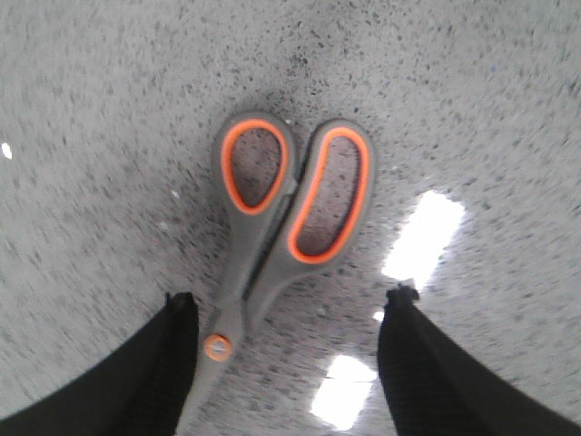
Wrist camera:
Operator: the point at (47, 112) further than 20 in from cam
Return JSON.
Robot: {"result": false}
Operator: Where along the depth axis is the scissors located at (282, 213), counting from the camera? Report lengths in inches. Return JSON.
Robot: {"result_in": 8.3}
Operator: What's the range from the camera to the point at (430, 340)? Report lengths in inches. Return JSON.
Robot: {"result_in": 3.6}
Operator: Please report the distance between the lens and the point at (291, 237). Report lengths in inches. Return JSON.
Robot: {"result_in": 8.2}
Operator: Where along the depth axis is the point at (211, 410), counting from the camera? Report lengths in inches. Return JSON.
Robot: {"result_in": 8.6}
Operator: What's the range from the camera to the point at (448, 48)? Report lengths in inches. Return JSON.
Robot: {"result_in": 8.6}
